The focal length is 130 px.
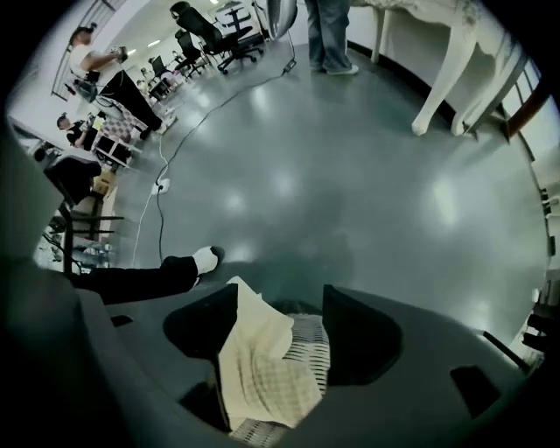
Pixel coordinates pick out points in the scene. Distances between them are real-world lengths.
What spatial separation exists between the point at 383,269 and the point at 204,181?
3.093ft

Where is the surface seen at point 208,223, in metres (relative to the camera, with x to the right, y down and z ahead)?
(-0.359, 0.011, 0.620)

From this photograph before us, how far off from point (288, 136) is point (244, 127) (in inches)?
12.36

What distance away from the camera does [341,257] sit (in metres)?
0.43

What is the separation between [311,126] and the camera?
0.56 metres

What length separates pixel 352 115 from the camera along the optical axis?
1.698 ft

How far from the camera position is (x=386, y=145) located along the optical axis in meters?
0.45

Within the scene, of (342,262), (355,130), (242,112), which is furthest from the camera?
(242,112)

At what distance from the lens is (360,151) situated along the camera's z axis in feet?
1.55

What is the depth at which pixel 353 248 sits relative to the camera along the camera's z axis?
1.380ft

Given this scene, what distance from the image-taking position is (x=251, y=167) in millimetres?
605

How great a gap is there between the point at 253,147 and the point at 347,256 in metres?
0.66

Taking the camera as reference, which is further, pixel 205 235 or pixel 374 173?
pixel 205 235

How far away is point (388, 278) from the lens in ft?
1.20

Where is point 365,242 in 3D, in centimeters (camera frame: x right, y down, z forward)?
(29.7, 7.5, 41.2)

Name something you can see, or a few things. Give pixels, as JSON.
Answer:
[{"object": "cloth", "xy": [262, 372]}, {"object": "basket", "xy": [308, 343]}]

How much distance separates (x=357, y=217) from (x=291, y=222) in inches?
9.53
